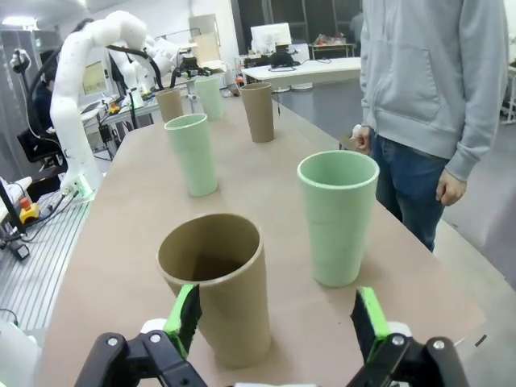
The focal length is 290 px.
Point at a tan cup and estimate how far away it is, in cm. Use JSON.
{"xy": [169, 97], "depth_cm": 91.0}
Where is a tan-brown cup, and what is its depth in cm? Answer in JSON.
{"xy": [214, 251], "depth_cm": 27.8}
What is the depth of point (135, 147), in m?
0.96
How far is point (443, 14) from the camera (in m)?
0.45
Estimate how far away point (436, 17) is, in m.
0.46
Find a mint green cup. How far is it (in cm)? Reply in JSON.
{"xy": [187, 131], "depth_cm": 51.7}
